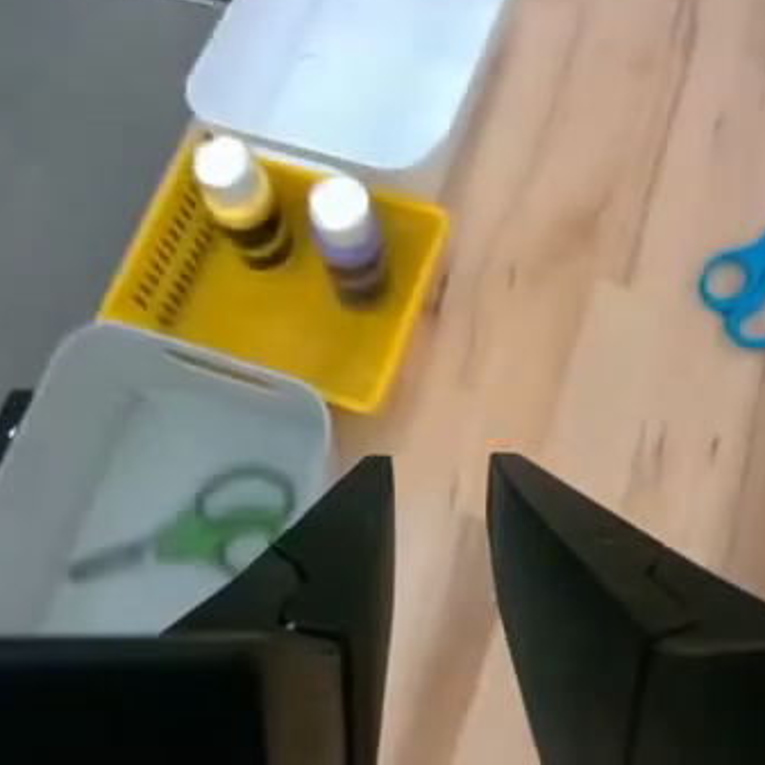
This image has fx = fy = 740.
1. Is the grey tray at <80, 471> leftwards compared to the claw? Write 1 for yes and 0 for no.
1
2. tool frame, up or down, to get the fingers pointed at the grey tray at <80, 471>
down
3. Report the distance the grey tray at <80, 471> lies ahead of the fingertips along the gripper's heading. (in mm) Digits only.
247
